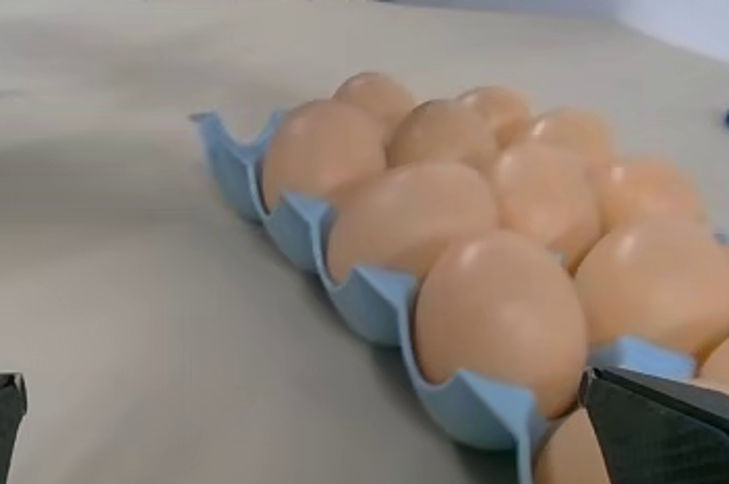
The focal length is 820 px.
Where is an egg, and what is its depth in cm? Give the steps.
Pixel: (498, 313)
Edges: (418, 291), (587, 342)
Span in the image = √((587 − 418)² + (342 − 291)²) = 177 px
True span ≈ 4.1 cm
Depth = focal length × true span / span in the image = 820 × 4.1 / 177 = 19.0 cm
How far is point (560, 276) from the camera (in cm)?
19.5
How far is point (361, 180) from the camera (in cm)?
25.2
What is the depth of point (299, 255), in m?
0.259
